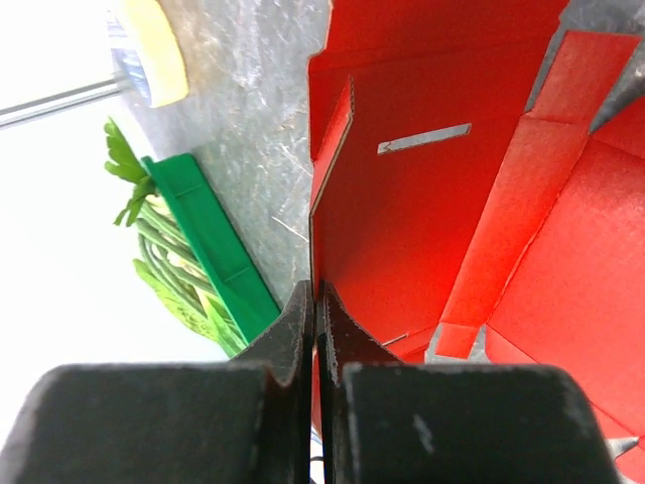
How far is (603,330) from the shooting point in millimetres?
158

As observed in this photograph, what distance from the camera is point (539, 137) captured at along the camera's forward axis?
145 millimetres

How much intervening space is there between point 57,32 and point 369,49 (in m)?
0.658

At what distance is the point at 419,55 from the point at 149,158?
443 mm

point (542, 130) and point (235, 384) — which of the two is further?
point (542, 130)

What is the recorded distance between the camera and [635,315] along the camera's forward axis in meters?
0.145

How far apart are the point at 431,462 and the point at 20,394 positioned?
793 millimetres

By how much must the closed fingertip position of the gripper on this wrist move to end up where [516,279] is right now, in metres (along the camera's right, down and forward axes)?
(0.094, -0.001, 0.035)

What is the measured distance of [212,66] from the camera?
1.133 feet

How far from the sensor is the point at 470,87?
0.124 meters

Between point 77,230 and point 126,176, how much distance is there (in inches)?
12.51

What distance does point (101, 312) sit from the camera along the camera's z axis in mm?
679

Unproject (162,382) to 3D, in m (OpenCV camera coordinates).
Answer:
(-0.013, 0.012, 0.033)

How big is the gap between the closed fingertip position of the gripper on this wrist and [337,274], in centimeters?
1.2

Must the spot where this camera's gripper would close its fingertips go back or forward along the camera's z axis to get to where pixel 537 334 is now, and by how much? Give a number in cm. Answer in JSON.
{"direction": "forward", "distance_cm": 3.6}

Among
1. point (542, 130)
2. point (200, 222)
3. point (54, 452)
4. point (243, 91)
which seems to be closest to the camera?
point (54, 452)

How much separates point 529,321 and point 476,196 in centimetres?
7.2

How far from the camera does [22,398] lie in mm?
618

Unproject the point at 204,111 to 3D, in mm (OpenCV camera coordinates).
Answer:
(-123, -138, 413)

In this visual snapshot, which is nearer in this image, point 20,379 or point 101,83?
point 20,379

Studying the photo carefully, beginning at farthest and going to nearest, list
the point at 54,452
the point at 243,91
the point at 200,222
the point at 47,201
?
the point at 47,201, the point at 200,222, the point at 243,91, the point at 54,452

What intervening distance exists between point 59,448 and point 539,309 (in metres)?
0.192

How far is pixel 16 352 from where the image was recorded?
623 millimetres

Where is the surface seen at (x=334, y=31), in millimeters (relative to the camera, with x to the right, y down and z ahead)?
(3, -52, 96)

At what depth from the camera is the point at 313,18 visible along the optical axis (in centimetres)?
21.5

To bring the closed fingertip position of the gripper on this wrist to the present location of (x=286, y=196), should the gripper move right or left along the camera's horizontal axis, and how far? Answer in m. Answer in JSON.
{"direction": "left", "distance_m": 0.028}

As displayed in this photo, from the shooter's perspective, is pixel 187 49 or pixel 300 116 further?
pixel 187 49
